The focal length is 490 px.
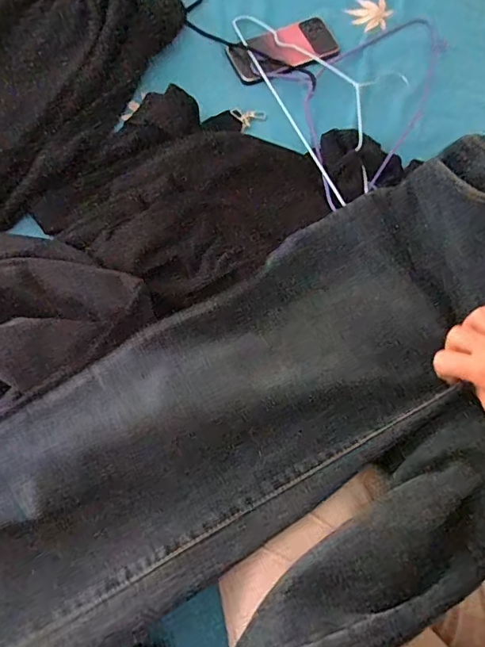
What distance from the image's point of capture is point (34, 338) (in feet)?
1.615

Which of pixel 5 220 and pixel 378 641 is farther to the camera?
pixel 5 220

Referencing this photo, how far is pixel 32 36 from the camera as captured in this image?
663mm

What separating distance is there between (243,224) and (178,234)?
7.5 cm

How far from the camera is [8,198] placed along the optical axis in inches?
24.18

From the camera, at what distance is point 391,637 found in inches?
14.49

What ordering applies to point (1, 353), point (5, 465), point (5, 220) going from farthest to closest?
1. point (5, 220)
2. point (1, 353)
3. point (5, 465)

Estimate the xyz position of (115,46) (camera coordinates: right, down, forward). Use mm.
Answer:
(-176, -382, 675)

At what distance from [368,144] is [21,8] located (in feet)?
1.676

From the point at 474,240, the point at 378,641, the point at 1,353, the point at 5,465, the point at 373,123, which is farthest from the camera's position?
the point at 373,123

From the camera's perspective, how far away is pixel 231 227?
0.555m

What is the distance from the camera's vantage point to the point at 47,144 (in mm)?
641

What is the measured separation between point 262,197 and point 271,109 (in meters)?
0.182

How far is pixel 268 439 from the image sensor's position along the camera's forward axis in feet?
1.431

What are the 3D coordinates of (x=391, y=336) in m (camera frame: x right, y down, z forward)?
(0.150, 0.013, 0.493)

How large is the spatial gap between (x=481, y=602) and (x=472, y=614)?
1.6cm

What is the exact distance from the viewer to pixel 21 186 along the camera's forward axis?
2.038ft

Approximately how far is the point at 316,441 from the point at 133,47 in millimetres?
597

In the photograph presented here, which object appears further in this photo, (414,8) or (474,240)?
(414,8)

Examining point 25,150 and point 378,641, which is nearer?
point 378,641

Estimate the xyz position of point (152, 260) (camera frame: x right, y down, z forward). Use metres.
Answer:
(-0.100, -0.070, 0.546)

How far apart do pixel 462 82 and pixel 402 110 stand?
0.101 metres

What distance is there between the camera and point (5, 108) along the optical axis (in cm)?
64.6
